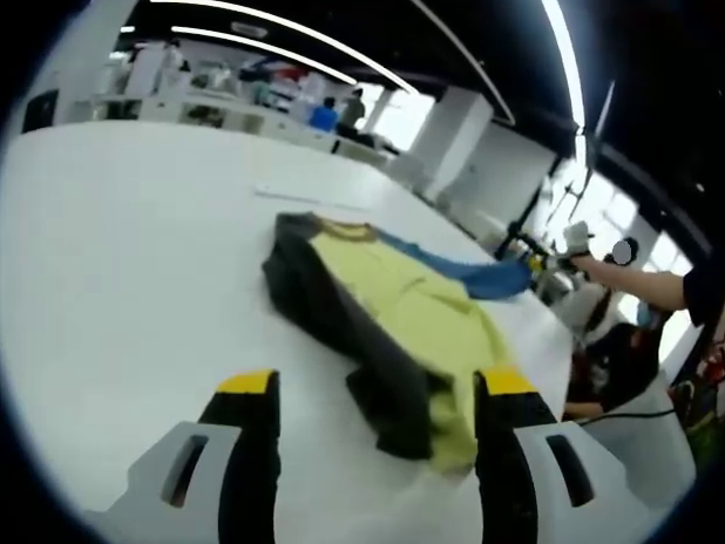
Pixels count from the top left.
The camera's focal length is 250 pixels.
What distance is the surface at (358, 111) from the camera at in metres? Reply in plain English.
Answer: Close to 4.01m.
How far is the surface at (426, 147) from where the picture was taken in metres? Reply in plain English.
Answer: The depth is 4.03m.
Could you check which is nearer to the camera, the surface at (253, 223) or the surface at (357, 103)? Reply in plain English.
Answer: The surface at (253, 223) is the nearer one.
